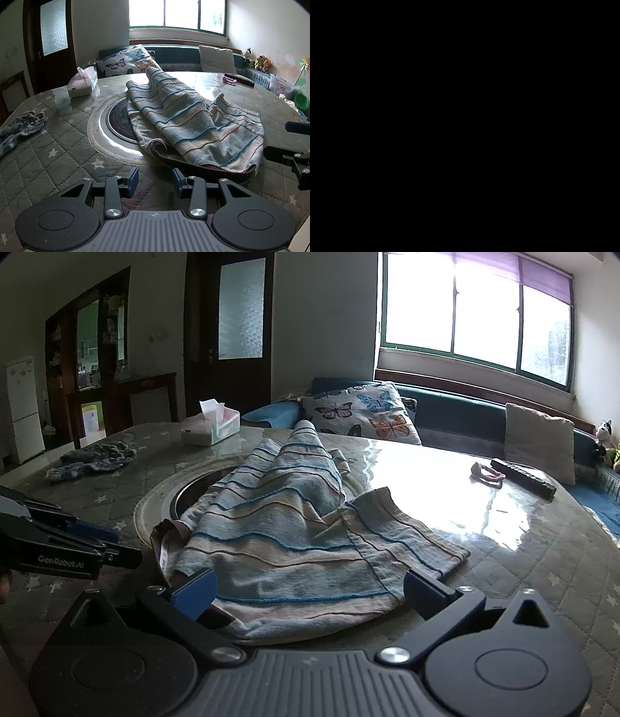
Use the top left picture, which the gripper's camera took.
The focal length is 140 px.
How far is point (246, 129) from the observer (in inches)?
10.64

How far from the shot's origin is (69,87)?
1.302 feet

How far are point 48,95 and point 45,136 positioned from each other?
13.16 inches

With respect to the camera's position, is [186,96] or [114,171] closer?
[114,171]

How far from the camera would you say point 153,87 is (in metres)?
0.387

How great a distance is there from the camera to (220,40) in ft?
7.602

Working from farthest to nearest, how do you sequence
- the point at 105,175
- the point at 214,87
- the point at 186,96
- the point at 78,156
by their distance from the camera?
the point at 214,87 → the point at 186,96 → the point at 78,156 → the point at 105,175

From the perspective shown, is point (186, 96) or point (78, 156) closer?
point (78, 156)

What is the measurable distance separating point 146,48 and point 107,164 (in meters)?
1.862

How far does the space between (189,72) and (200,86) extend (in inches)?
7.07

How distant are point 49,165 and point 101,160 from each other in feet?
0.347

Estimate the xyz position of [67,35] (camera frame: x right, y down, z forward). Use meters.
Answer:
(-1.255, -1.408, 1.360)

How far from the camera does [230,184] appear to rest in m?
0.080

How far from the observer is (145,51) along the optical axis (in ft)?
5.051

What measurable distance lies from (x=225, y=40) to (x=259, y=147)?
10.520 ft

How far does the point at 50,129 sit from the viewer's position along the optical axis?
285 millimetres

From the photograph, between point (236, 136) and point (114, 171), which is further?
point (236, 136)

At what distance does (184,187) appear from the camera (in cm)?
9.7

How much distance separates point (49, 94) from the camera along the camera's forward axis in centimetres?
47.7

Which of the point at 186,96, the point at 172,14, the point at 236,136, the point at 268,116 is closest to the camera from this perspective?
the point at 236,136

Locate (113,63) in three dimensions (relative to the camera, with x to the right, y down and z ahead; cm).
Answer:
(-47.4, -79.4, 139.8)

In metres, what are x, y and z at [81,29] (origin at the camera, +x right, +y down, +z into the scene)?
(-1.017, -1.443, 1.349)

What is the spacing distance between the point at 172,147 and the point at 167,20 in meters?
2.866
